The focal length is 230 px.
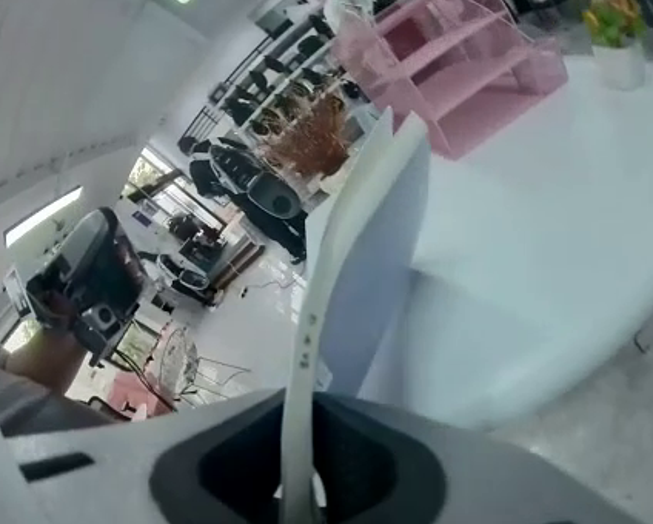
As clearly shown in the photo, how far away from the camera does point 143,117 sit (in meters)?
2.732

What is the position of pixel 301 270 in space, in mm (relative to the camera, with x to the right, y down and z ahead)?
(-267, 88, 2425)

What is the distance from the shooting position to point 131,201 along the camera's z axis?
4.600 m

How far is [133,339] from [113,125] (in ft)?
11.450

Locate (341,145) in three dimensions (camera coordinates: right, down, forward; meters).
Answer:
(0.032, -0.241, 0.461)

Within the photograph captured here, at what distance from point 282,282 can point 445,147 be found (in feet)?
7.588

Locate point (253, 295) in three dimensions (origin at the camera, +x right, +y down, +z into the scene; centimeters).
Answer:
(-93.1, 41.7, 284.6)

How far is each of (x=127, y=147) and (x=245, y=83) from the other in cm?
207.8

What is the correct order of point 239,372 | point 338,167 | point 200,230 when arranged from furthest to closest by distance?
point 200,230 → point 239,372 → point 338,167

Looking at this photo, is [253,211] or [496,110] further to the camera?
[253,211]

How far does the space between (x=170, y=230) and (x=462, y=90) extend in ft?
20.880

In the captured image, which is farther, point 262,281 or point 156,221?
point 156,221

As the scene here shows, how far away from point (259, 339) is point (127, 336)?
3111 mm

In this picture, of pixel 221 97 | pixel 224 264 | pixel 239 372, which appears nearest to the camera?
pixel 239 372

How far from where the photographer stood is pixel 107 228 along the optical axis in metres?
0.165

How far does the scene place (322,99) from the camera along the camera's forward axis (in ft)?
1.390

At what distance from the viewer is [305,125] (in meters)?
0.438

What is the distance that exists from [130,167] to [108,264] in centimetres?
459.6

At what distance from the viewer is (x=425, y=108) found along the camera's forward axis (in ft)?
1.086

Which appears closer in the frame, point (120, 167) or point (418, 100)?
point (418, 100)

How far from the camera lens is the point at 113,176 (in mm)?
2906

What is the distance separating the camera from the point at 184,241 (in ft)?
17.060

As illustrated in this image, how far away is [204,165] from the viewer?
1.759m
